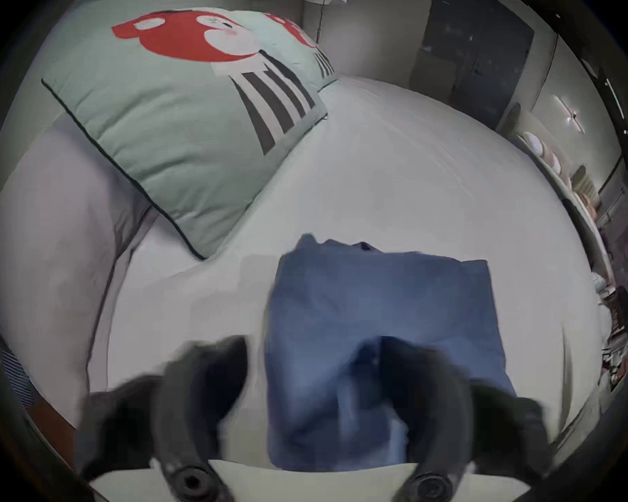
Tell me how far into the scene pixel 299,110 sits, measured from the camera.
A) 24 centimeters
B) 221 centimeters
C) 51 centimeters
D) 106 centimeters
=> A
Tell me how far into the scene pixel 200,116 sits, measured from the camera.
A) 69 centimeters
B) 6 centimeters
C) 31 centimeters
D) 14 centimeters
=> D
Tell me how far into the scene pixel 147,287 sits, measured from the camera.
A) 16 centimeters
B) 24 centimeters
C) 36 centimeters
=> A
